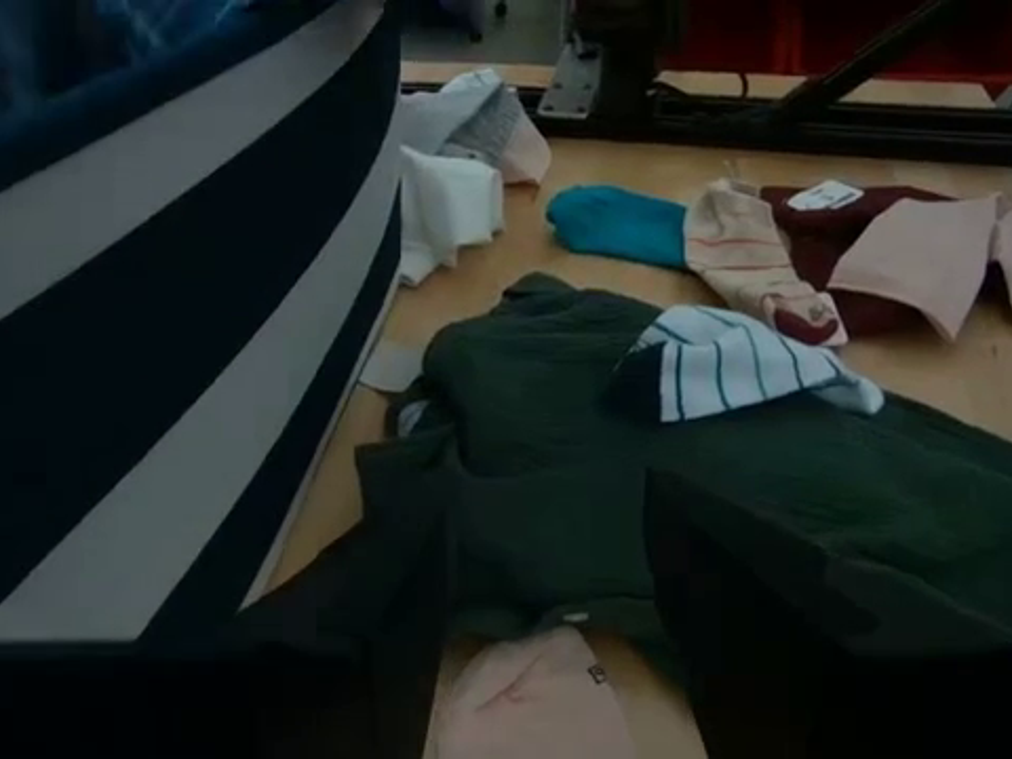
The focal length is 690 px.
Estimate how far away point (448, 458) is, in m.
0.317
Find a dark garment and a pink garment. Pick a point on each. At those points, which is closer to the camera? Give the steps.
Dark garment: at (825, 230), depth: about 50.4 cm
Pink garment: at (534, 709), depth: about 27.5 cm
Depths: 27.5 < 50.4
Answer: pink garment
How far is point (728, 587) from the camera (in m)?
0.077
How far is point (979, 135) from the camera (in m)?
0.592
